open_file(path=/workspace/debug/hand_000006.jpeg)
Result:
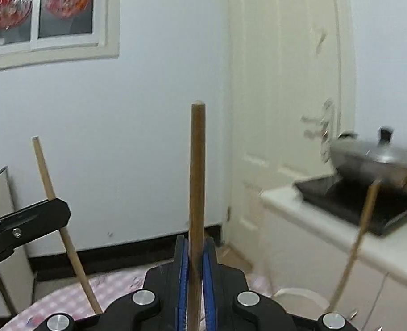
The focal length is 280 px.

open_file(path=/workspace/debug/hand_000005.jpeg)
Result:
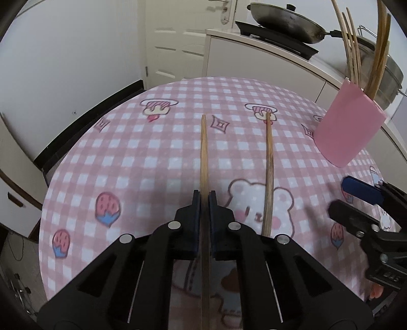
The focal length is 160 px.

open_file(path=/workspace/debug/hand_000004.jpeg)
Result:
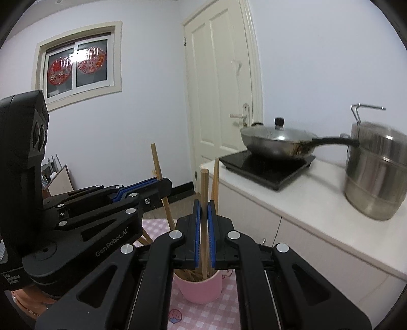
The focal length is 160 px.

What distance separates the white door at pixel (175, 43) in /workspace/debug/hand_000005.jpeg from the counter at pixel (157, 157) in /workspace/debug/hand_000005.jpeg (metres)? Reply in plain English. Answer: The Euclidean distance from the white door at pixel (175, 43) in /workspace/debug/hand_000005.jpeg to the counter at pixel (157, 157) in /workspace/debug/hand_000005.jpeg measures 1.21 m.
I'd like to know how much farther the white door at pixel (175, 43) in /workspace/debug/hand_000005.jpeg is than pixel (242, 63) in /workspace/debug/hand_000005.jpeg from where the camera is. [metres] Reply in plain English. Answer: The range offset of the white door at pixel (175, 43) in /workspace/debug/hand_000005.jpeg beyond pixel (242, 63) in /workspace/debug/hand_000005.jpeg is 0.55 m.
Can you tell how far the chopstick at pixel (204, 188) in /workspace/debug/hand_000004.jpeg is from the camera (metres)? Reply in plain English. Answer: The chopstick at pixel (204, 188) in /workspace/debug/hand_000004.jpeg has a depth from the camera of 0.12 m.
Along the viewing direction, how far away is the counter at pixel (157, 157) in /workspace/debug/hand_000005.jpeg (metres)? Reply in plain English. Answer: Seen from the camera, the counter at pixel (157, 157) in /workspace/debug/hand_000005.jpeg lies at a depth of 0.15 m.
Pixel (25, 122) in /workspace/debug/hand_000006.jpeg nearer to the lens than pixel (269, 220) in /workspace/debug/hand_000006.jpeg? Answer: Nope
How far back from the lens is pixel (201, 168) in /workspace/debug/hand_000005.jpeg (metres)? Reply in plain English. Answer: Pixel (201, 168) in /workspace/debug/hand_000005.jpeg appears at a camera distance of 0.15 m.
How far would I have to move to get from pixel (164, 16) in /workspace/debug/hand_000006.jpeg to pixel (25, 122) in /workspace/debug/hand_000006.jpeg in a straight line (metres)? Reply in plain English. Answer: Taking depth into account, pixel (164, 16) in /workspace/debug/hand_000006.jpeg and pixel (25, 122) in /workspace/debug/hand_000006.jpeg are 1.02 m apart.
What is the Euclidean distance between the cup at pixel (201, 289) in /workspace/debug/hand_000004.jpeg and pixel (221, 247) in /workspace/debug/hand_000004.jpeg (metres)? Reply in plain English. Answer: The distance separating the cup at pixel (201, 289) in /workspace/debug/hand_000004.jpeg and pixel (221, 247) in /workspace/debug/hand_000004.jpeg is roughly 0.17 m.
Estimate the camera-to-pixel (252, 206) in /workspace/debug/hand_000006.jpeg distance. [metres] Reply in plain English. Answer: Relative to the camera, pixel (252, 206) in /workspace/debug/hand_000006.jpeg sits at a depth of 1.62 m.
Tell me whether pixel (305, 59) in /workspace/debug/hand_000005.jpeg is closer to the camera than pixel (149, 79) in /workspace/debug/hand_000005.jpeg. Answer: Yep
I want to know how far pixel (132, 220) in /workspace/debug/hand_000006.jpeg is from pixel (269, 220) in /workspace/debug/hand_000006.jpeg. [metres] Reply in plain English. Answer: Straight-line distance, pixel (132, 220) in /workspace/debug/hand_000006.jpeg to pixel (269, 220) in /workspace/debug/hand_000006.jpeg: 1.20 m.
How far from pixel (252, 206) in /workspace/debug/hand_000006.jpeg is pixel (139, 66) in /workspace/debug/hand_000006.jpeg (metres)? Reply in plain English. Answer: The 3D distance between pixel (139, 66) in /workspace/debug/hand_000006.jpeg and pixel (252, 206) in /workspace/debug/hand_000006.jpeg comes to 1.06 m.
